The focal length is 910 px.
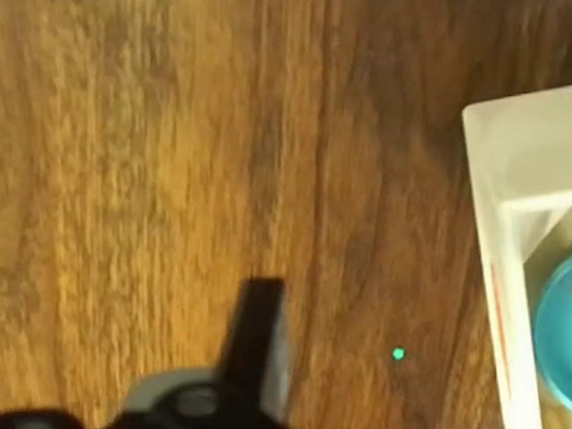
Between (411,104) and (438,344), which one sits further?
(438,344)

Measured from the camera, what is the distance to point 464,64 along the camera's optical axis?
27.0 cm

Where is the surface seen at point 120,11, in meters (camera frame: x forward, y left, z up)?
(0.265, 0.047, 0.058)

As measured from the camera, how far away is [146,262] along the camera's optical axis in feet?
1.01

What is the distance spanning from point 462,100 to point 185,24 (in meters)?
0.09

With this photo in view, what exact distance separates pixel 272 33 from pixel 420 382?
0.14m

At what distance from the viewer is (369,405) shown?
0.34 meters

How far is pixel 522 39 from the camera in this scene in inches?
10.45

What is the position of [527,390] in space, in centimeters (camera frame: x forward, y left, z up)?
(25.3, -6.8, -5.0)

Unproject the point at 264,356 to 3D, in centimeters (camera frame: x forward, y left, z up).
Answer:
(13.0, 0.3, -2.0)

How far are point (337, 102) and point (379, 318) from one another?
0.08 meters

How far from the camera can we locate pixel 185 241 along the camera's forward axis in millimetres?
304

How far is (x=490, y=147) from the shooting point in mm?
250

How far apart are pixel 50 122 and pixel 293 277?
0.09m

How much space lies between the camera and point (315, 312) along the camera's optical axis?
31.8cm

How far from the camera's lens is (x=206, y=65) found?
27.2 centimetres

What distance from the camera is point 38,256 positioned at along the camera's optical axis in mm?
308

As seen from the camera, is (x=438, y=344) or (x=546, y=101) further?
(x=438, y=344)

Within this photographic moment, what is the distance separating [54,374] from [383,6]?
17.6 cm

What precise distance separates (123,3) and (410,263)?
0.408 feet
